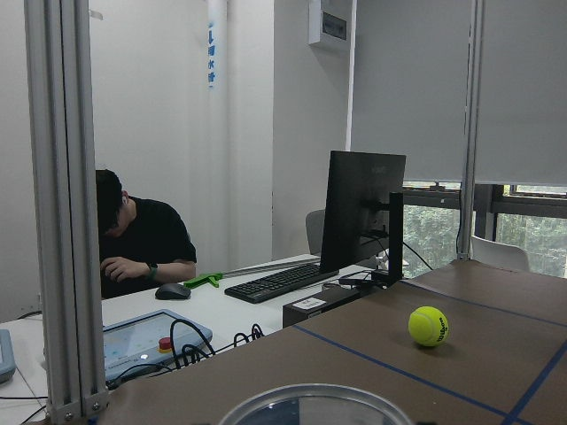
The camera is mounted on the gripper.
### Point (536, 296) vs point (275, 340): is the first one nearer the camera?
No

### Calculate the distance from point (38, 135) to point (536, 296).
1073 millimetres

### Tell me how far it is between point (41, 21) and point (76, 294).
314 millimetres

### what depth is point (76, 294) at
497 millimetres

